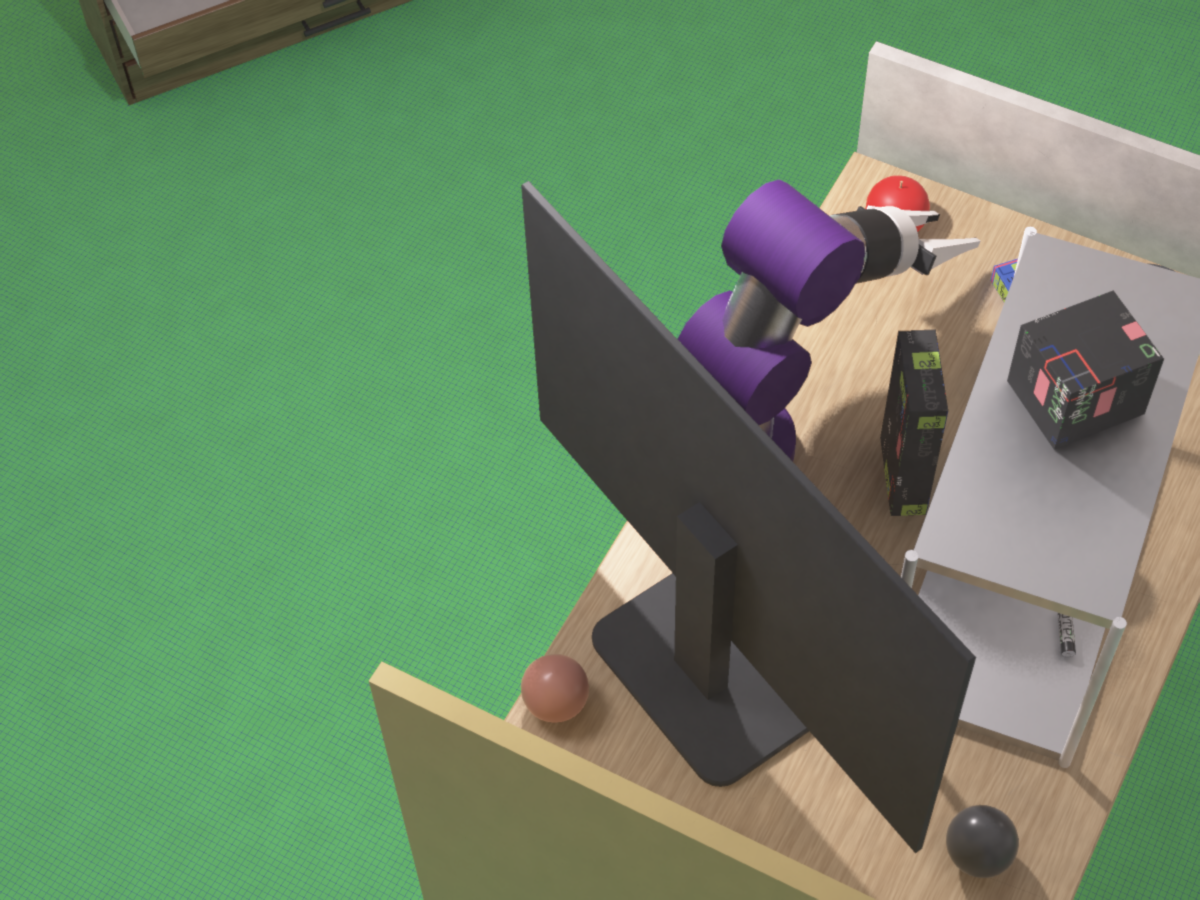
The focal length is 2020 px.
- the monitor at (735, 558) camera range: 5.8 feet
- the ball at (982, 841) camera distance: 6.0 feet
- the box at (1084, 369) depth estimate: 5.8 feet
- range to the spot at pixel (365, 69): 12.1 feet
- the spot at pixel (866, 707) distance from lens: 5.6 feet
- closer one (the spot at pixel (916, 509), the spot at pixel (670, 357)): the spot at pixel (670, 357)
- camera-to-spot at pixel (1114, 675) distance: 6.6 feet
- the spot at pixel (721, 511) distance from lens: 5.8 feet
